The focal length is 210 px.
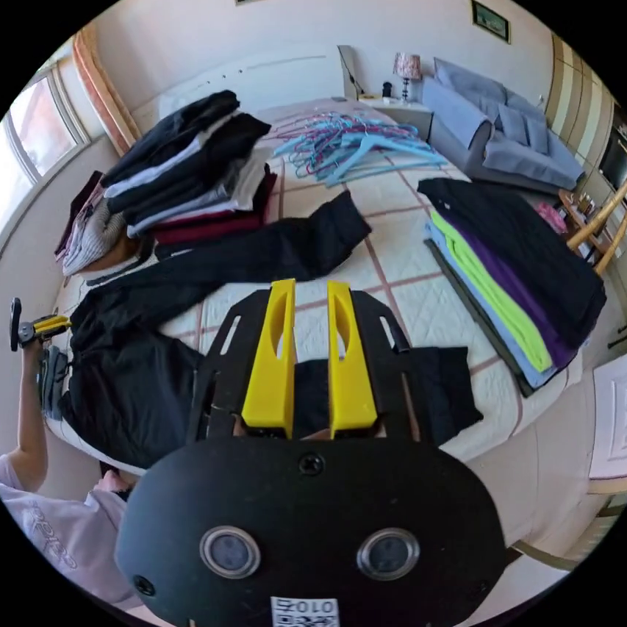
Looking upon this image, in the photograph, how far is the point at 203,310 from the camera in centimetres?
39.3

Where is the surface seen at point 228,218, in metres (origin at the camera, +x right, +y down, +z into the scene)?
(-0.185, -0.205, 0.401)

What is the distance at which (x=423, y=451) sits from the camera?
0.046m

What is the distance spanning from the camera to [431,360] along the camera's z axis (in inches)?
10.98

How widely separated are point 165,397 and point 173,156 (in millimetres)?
433

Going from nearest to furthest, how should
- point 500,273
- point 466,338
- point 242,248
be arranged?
point 500,273
point 466,338
point 242,248

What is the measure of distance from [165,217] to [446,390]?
24.25 inches

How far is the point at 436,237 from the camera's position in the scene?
37.1 centimetres

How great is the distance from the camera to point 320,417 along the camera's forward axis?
0.913 ft

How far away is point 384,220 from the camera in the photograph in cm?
43.3

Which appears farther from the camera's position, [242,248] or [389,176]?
[389,176]

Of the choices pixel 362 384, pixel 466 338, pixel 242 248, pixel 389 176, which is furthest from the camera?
pixel 389 176

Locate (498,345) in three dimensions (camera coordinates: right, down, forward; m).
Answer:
(0.318, 0.055, 0.267)

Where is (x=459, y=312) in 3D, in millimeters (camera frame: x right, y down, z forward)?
(265, -1, 320)

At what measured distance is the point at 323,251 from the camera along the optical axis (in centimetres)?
37.5

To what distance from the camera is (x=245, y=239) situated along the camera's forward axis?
0.413 m

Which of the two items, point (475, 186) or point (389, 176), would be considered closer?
point (475, 186)

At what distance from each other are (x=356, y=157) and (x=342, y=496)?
72.7cm

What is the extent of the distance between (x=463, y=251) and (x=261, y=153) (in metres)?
0.503

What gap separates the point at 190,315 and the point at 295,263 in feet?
0.810

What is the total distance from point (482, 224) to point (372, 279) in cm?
21.3

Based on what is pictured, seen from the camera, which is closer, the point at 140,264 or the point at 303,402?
the point at 303,402

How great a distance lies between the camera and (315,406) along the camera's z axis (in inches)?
11.27
